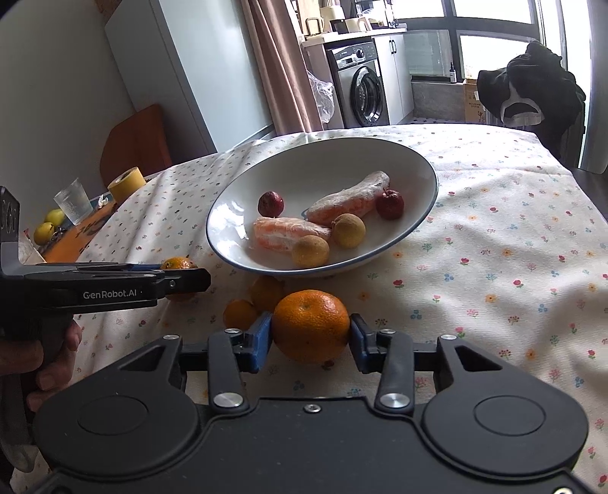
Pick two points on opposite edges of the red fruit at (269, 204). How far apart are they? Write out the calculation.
Actual size ≈ 2.6 cm
Endpoints: (258, 204), (284, 204)
Size in the image = 284 − 258 = 26 px
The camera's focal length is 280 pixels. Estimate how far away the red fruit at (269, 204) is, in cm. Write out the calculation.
Distance = focal length × actual size ÷ size in the image = 280 × 2.6 ÷ 26 = 28.0 cm
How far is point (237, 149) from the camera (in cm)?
51.0
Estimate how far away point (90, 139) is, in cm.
95.8
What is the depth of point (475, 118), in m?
1.840
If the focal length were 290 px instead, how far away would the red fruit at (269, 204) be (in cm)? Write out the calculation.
Distance = focal length × actual size ÷ size in the image = 290 × 2.6 ÷ 26 = 29.0 cm
